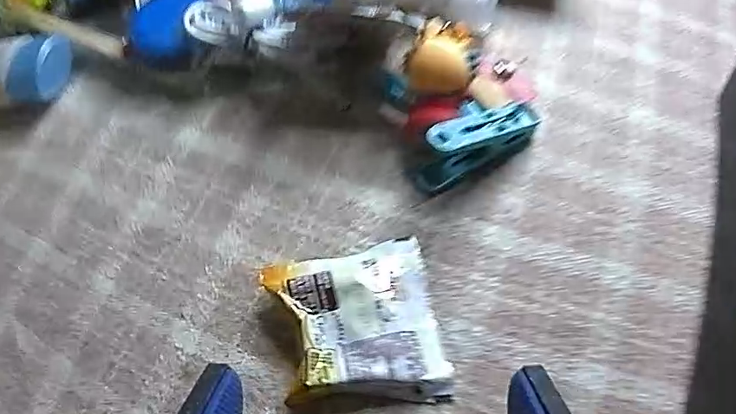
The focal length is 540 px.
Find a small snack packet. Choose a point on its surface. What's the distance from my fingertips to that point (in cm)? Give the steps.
Where the fingertips would meet: at (378, 382), depth ≈ 12.9 cm
Small snack packet: at (369, 331), depth ≈ 17.8 cm
Forward = object depth - fingertip depth = 17.8 - 12.9 = 4.9 cm
Right of the fingertips ≈ -0.2 cm
Down from the fingertips ≈ -0.4 cm
Straight-line distance = √(forward² + right² + down²) = √(4.9² + (-0.2)² + (-0.4)²) = 4.9 cm
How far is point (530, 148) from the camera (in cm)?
21.1
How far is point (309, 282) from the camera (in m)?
0.185
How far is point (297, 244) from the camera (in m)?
0.204
